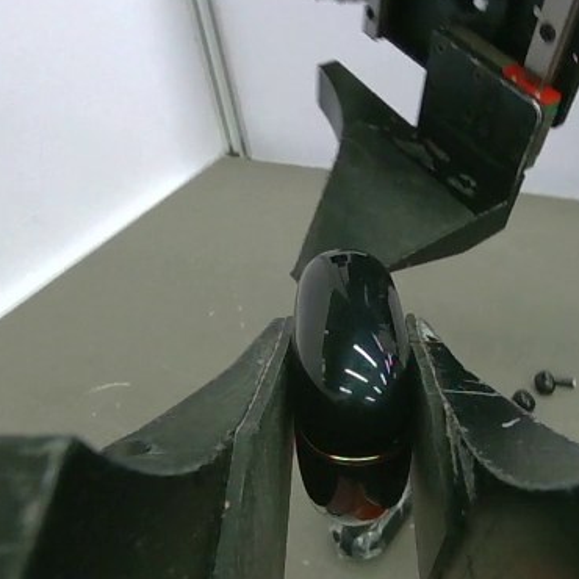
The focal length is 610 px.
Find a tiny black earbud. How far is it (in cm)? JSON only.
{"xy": [351, 379], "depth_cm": 10.9}
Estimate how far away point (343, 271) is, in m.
0.126
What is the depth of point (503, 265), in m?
0.627
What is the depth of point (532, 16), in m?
0.188
